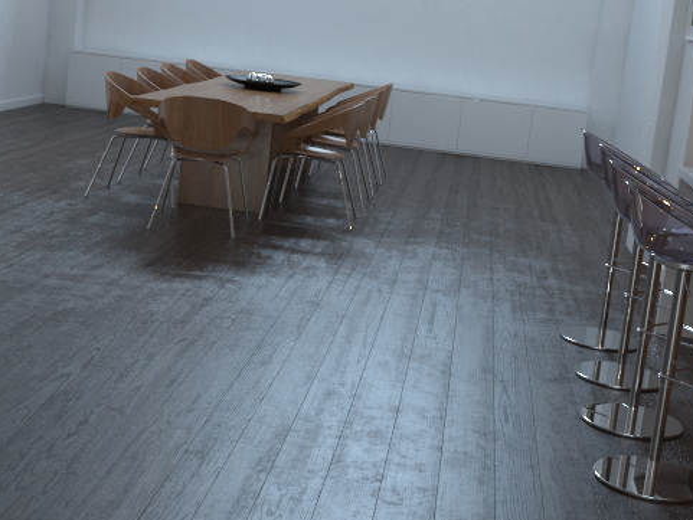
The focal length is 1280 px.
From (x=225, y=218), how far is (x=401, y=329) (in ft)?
8.62

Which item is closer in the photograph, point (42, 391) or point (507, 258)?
point (42, 391)

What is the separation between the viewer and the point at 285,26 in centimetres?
1390

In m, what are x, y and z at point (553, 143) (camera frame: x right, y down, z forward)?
(2.18, -1.23, 13.37)

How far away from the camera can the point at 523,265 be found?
7.89 meters

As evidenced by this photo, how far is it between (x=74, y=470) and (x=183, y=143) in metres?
3.98

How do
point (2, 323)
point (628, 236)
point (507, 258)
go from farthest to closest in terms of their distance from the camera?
1. point (628, 236)
2. point (507, 258)
3. point (2, 323)

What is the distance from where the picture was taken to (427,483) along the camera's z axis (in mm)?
4141

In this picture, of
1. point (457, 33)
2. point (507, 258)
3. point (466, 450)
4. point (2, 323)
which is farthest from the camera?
point (457, 33)

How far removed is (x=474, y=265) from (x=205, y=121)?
6.02ft

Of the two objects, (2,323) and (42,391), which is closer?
(42,391)

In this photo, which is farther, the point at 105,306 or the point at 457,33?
the point at 457,33

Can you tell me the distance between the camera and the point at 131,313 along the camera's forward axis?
5.79 metres

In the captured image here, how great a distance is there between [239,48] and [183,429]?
10066 millimetres

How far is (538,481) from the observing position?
426 centimetres

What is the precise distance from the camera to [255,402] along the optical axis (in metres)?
4.75

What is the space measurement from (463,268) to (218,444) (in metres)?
3.55

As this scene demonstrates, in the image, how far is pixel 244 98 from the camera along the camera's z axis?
869 cm

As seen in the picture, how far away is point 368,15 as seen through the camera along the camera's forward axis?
13783mm

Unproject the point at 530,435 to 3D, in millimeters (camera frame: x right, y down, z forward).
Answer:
(679, 646, 4717)

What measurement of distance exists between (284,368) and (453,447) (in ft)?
3.20

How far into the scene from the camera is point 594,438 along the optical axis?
187 inches

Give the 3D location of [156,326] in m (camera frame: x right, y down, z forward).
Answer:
(-0.83, 0.29, 5.63)
